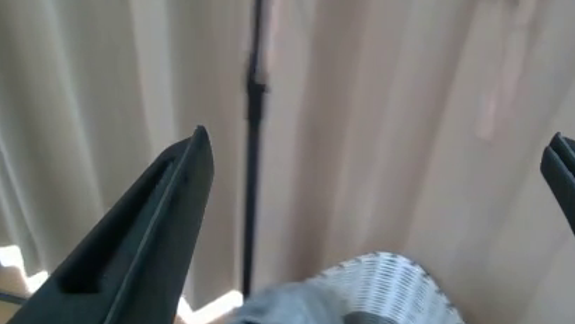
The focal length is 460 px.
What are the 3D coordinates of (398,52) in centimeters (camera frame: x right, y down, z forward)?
(17.6, -17.2, 70.4)

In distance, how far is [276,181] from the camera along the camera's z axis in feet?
3.038

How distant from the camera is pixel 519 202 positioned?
830mm

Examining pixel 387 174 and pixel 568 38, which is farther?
pixel 387 174

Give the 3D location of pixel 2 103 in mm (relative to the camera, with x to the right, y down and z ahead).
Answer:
(-509, -106, 892)

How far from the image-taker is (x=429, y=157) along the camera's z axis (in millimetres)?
810

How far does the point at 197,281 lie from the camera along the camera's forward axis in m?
1.157

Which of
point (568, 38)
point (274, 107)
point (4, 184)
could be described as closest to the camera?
point (568, 38)

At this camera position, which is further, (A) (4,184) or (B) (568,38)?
(A) (4,184)

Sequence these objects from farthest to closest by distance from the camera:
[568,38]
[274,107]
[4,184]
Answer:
[4,184] > [274,107] > [568,38]

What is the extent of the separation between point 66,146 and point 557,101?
0.908 meters

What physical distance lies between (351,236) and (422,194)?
191 millimetres

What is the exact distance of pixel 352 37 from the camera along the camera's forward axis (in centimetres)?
70.8

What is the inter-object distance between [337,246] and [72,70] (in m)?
0.612

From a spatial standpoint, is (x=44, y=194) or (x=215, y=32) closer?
(x=215, y=32)

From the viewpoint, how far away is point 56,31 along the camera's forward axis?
0.816 m

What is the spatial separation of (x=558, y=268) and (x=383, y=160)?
46.0 cm

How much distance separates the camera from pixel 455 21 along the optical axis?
2.145 feet

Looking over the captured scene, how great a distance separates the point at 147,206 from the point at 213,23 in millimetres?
645

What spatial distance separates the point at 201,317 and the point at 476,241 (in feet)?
2.220

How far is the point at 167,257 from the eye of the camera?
0.151m

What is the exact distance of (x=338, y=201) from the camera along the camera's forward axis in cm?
92.1

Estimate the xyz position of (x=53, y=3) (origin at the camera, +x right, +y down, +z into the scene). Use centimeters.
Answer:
(-36.8, -25.2, 78.0)
